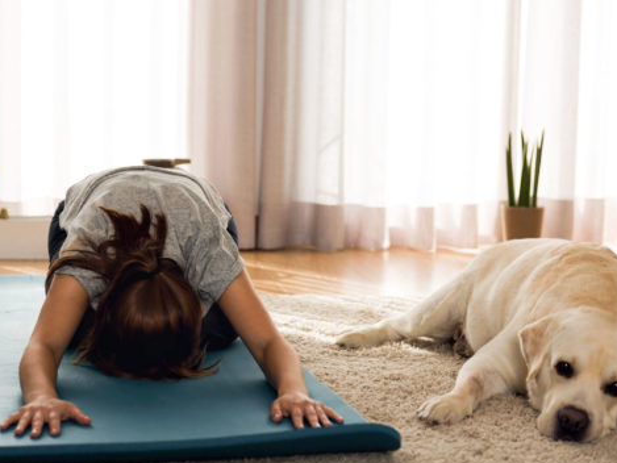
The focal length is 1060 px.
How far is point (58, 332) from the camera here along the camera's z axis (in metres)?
2.11

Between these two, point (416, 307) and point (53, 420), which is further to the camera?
point (416, 307)

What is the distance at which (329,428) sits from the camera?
1.88 m

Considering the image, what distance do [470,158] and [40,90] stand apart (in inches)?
76.4

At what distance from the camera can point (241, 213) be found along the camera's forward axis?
4609 millimetres

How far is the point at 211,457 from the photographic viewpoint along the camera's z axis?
6.01 ft

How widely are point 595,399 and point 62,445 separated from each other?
3.38 feet

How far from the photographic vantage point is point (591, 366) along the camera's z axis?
2088mm

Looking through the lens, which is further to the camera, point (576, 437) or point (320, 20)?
point (320, 20)

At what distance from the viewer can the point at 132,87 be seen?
15.1ft

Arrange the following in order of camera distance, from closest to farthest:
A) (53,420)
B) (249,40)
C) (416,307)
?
(53,420) < (416,307) < (249,40)

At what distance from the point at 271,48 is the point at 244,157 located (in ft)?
1.61

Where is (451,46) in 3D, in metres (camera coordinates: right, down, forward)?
(0.66, -0.85, 4.89)

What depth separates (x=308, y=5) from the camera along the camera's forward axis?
4.63 meters

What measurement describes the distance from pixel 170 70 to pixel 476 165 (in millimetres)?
1470

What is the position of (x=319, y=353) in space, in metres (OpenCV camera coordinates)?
(0.03, 0.32, 2.73)

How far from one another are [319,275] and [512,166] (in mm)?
1086

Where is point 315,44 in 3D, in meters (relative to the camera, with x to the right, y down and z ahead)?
(0.03, -0.82, 4.67)

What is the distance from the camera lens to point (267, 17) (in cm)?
463

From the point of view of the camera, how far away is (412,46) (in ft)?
15.9

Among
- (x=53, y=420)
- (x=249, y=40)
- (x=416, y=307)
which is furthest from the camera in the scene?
(x=249, y=40)

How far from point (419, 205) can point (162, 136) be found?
1.19 metres

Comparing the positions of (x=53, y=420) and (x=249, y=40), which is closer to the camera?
(x=53, y=420)
